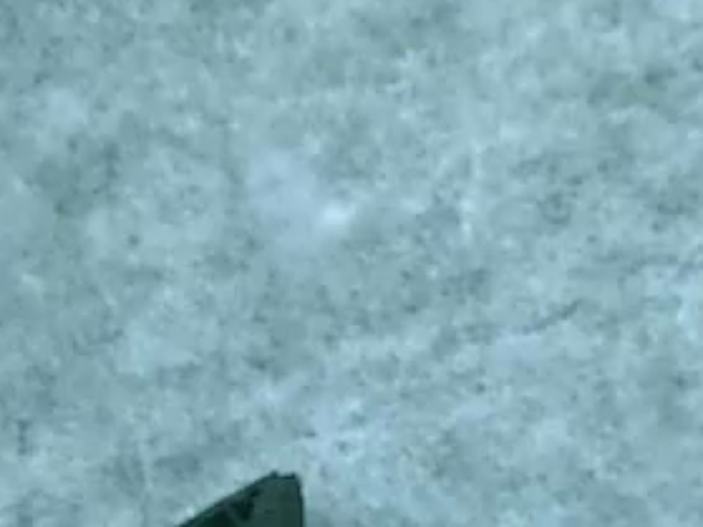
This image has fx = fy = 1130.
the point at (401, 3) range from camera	5 inches
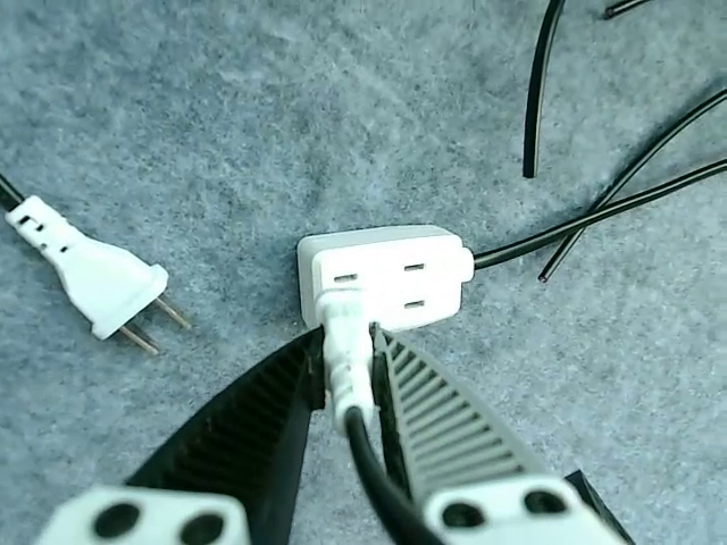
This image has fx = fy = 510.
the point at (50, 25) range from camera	5 inches
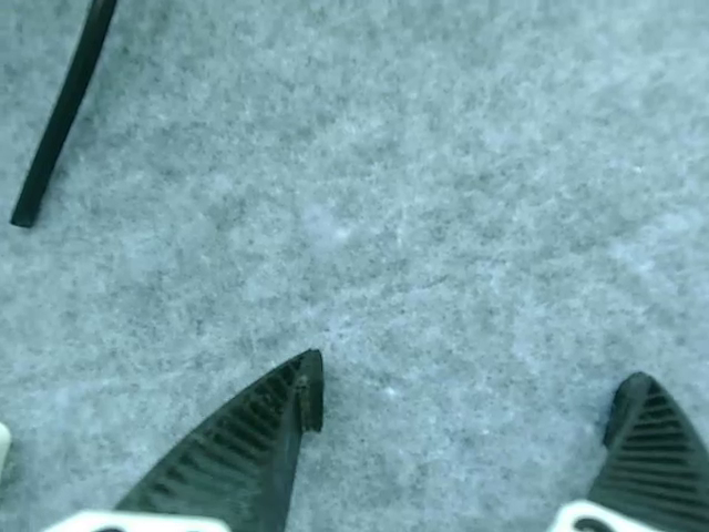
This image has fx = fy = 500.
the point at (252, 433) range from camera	4 inches
